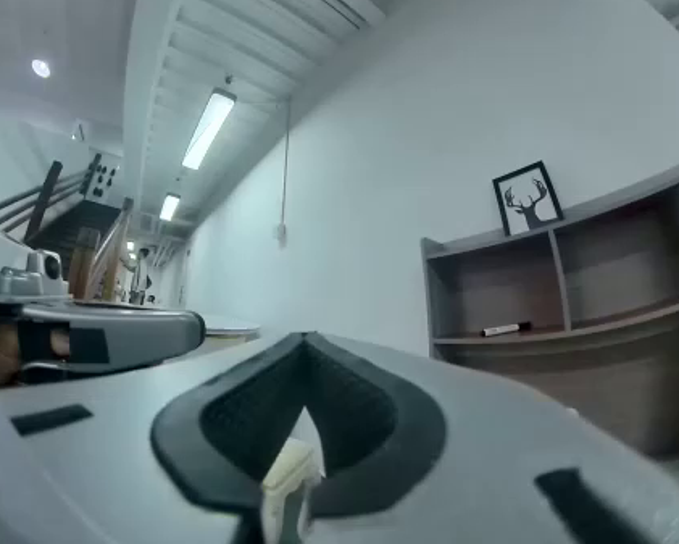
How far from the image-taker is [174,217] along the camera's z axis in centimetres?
363.9

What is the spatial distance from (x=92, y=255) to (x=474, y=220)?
7.784 ft

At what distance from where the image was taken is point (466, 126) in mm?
691

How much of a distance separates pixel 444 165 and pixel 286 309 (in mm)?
1075

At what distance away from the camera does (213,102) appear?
130.8 cm

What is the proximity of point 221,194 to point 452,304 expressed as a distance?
3.045 m

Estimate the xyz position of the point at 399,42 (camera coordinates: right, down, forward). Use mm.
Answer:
(353, -1125, 886)

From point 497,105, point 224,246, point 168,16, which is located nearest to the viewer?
point 497,105

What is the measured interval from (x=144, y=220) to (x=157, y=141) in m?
2.127

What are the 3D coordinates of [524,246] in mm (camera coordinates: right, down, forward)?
(460, -42, 542)

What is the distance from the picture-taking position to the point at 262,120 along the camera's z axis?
1977mm

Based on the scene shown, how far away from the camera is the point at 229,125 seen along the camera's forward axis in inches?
78.23

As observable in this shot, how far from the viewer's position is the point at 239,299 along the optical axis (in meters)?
1.917

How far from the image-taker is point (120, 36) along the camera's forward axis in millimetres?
1173

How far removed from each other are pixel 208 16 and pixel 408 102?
1.504 metres

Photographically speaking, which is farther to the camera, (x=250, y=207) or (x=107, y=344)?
(x=250, y=207)

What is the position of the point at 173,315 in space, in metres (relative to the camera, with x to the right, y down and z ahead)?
(-0.093, 0.029, 0.123)

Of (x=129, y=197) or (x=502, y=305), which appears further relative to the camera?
(x=129, y=197)

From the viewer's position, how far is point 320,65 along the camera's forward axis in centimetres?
142.7

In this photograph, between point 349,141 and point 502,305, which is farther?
point 349,141

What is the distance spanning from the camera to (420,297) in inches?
31.81

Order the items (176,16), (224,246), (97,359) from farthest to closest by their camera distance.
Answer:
(224,246), (176,16), (97,359)

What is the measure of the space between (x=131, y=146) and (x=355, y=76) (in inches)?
96.36
